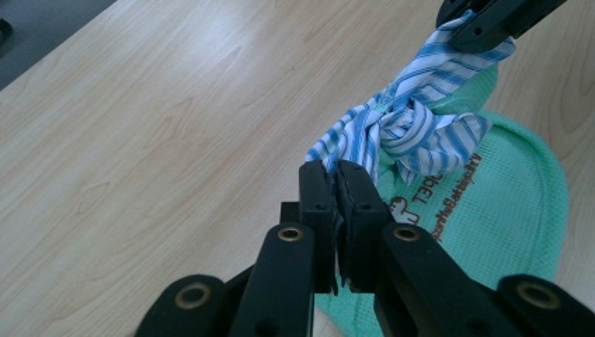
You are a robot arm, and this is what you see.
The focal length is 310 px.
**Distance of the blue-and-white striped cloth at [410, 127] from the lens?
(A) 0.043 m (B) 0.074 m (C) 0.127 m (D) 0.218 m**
C

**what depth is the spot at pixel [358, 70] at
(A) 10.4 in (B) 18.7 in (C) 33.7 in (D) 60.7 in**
A

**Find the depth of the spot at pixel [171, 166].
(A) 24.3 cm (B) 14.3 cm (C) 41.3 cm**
A

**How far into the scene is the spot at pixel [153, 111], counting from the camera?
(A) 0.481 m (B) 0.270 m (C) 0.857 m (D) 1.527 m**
B

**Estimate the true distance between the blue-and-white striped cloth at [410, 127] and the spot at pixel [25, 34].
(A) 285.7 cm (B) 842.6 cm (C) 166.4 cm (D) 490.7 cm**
C

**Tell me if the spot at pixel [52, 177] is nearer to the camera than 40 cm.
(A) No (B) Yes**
B

